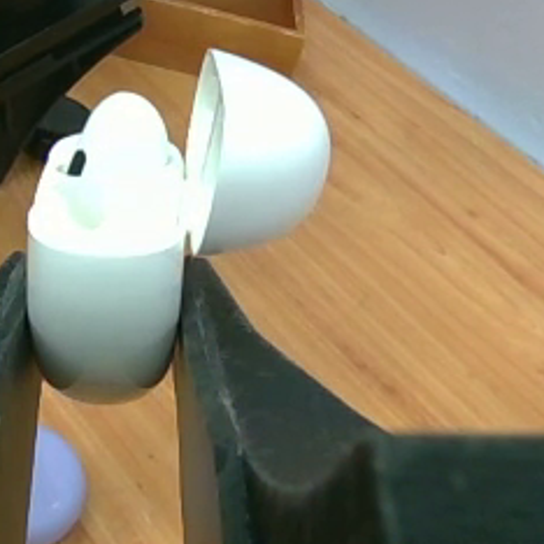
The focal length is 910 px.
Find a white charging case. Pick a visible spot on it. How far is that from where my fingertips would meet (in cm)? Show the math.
Where the fingertips would meet: pixel (109, 278), depth ≈ 14.9 cm
White charging case: pixel (117, 224), depth ≈ 11.2 cm
Forward = object depth − fingertip depth = 11.2 − 14.9 = -3.7 cm
Right of the fingertips ≈ 0.3 cm
Down from the fingertips ≈ -1.2 cm
Total distance = √(forward² + right² + down²) = √((-3.7)² + 0.3² + (-1.2)²) = 3.9 cm
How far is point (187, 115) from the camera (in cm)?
57.3
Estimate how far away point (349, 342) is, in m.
0.449
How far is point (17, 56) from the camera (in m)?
0.392
